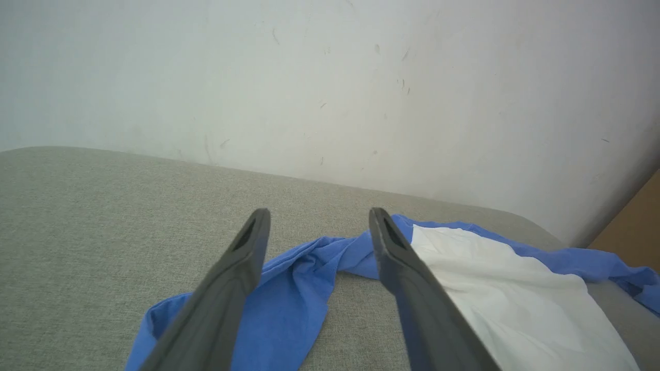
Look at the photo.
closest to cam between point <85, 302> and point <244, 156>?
Point <85, 302>.

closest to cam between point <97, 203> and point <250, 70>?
Point <97, 203>.

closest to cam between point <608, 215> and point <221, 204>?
Point <221, 204>.

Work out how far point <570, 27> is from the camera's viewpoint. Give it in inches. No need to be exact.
21 in.

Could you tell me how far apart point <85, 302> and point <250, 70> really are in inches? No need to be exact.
17 in.

